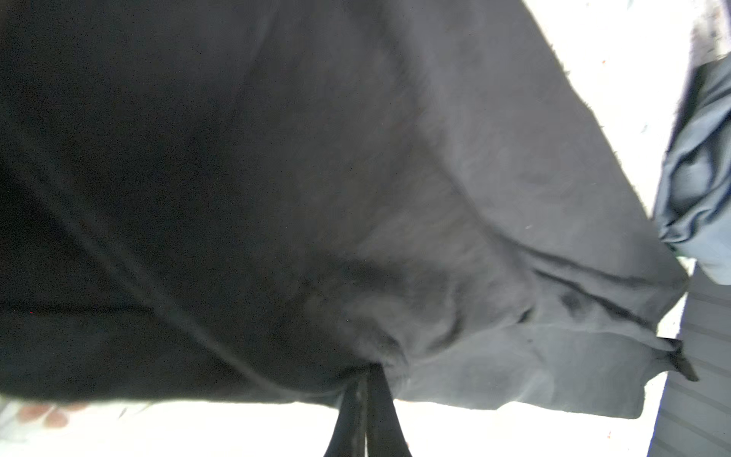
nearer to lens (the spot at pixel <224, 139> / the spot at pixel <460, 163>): The spot at pixel <224, 139>.
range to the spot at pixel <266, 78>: 85 millimetres.
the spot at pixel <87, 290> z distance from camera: 77 millimetres.
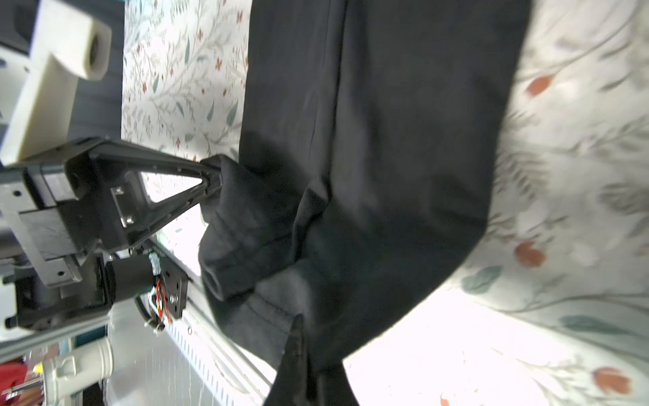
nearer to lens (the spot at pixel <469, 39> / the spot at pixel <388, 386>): The spot at pixel <469, 39>.
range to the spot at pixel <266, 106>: 221 millimetres.
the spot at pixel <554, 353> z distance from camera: 113 millimetres.
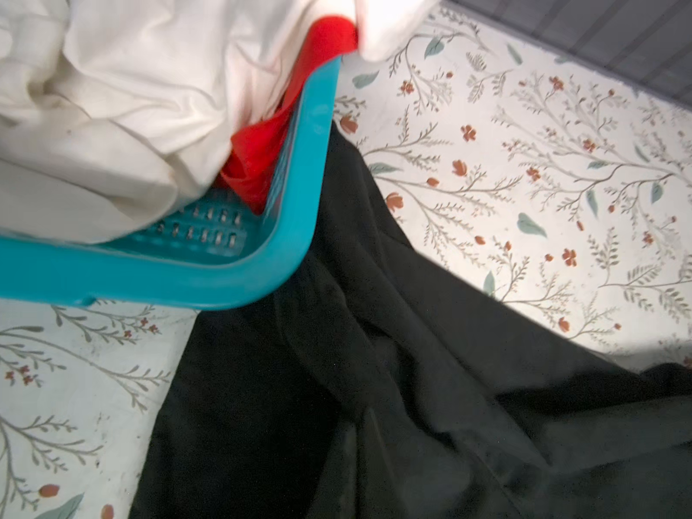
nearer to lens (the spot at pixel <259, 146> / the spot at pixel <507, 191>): The spot at pixel <259, 146>.
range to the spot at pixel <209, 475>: 164 millimetres.
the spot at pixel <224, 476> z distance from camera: 165 millimetres.
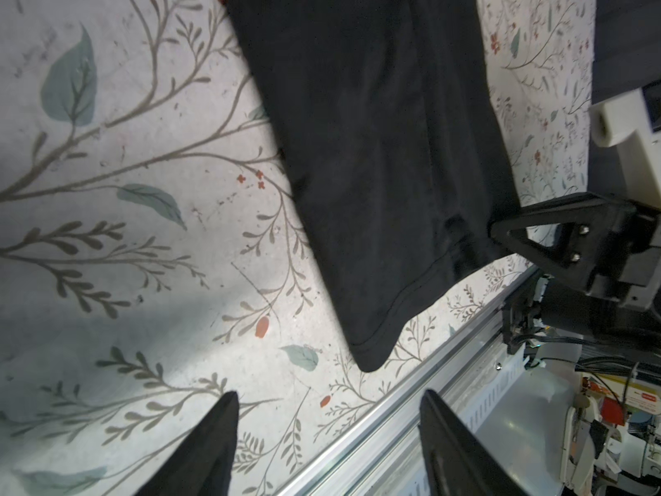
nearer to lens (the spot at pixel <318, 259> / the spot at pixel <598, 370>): The spot at pixel <318, 259>.
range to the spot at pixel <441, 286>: 221 millimetres.
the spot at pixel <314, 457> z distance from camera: 180 millimetres.
